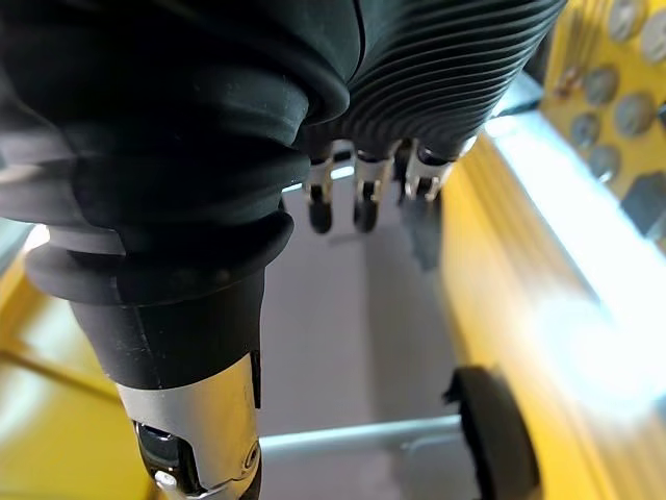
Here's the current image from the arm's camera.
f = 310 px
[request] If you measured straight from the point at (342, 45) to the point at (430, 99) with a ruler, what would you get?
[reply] Roughly 45mm
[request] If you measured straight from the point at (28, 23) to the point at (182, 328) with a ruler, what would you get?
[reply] Roughly 54mm
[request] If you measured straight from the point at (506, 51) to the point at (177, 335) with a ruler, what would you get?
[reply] Roughly 104mm
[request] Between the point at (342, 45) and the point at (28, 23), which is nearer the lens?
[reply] The point at (28, 23)
